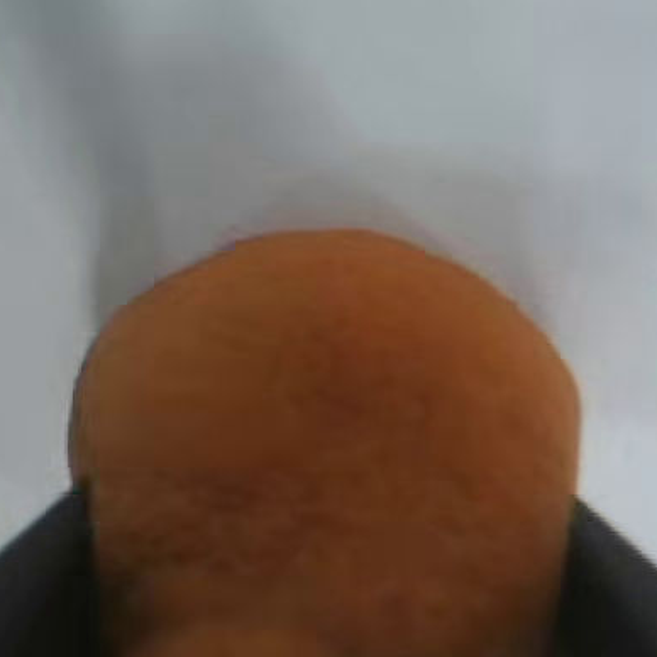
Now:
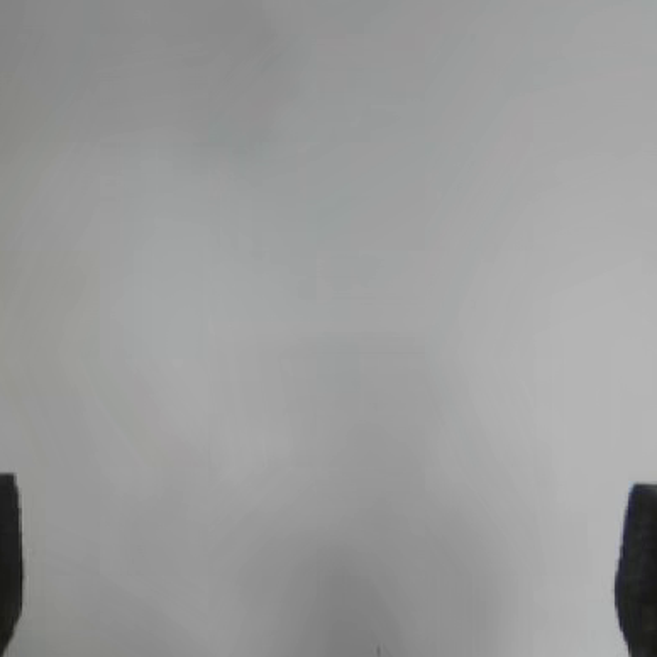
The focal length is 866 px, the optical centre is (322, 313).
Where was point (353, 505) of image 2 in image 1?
out of view
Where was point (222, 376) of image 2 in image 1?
out of view
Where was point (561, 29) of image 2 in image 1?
out of view
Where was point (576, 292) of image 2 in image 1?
out of view
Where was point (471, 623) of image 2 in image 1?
out of view
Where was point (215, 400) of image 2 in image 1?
out of view
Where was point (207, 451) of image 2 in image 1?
out of view
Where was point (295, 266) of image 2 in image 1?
out of view
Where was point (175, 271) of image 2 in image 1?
out of view
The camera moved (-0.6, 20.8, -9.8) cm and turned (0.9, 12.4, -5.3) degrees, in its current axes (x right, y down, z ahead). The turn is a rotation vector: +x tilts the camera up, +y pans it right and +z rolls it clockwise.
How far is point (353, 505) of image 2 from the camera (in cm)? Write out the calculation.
Match in image 1: out of view, so can't triangulate
Depth ~ 33.4 cm
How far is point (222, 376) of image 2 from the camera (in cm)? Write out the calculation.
Match in image 1: out of view, so can't triangulate
Depth ~ 32.3 cm
